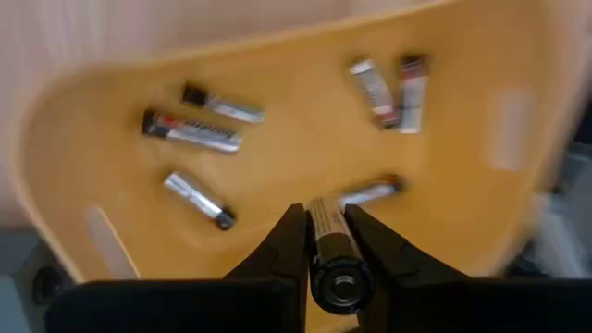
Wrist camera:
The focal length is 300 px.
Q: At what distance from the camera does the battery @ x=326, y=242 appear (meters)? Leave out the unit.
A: 0.076
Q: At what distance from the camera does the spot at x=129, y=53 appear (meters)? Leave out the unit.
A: 0.148
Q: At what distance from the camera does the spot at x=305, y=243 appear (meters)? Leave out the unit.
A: 0.077
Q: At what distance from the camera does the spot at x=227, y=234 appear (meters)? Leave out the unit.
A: 0.206
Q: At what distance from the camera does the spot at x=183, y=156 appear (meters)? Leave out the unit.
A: 0.178
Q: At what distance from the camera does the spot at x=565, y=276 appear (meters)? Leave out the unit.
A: 0.266
